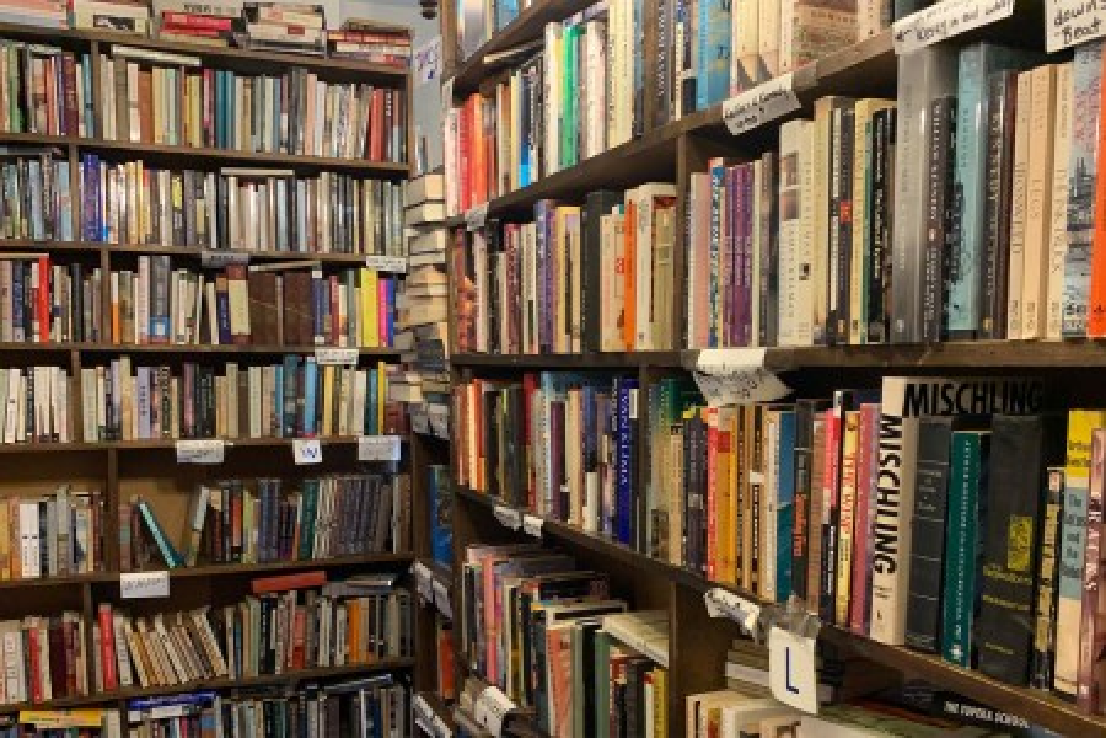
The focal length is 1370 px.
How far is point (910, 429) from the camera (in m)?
1.171
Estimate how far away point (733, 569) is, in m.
1.381
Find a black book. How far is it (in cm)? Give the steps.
Position in the image: (1013, 539)
Edges: (1001, 680), (1028, 416)
Span in the image = √((1028 - 1001)² + (680 - 416)²) = 265 px
True span ≈ 21.2 cm
Distance from the camera = focal length × true span / span in the image = 1370 × 21.2 / 265 = 109.6 cm
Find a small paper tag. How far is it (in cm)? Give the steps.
Position in the image: (795, 670)
Edges: (782, 628), (804, 712)
Span in the image = √((804 - 782)² + (712 - 628)²) = 87 px
True span ≈ 8.0 cm
Distance from the camera = focal length × true span / span in the image = 1370 × 8.0 / 87 = 126.0 cm
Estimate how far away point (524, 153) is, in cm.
187.9
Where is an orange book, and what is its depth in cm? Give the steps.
Position in the image: (630, 276)
Edges: (627, 193), (630, 350)
Span in the image = √((630 - 627)² + (350 - 193)²) = 157 px
True span ≈ 18.0 cm
Distance from the camera = focal length × true span / span in the image = 1370 × 18.0 / 157 = 157.1 cm
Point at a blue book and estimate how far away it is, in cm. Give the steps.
Position in the image: (974, 180)
Edges: (959, 335), (984, 43)
Span in the image = √((984 - 959)² + (335 - 43)²) = 293 px
True span ≈ 24.0 cm
Distance from the camera = focal length × true span / span in the image = 1370 × 24.0 / 293 = 112.2 cm
